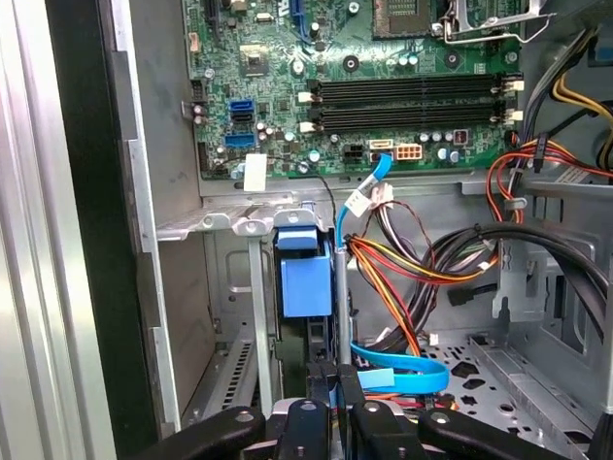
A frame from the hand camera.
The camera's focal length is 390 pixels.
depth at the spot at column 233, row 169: 12 inches.
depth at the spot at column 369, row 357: 9 inches.
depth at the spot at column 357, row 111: 11 inches.
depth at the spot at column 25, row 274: 13 inches.
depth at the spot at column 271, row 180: 12 inches.
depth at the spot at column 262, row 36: 11 inches.
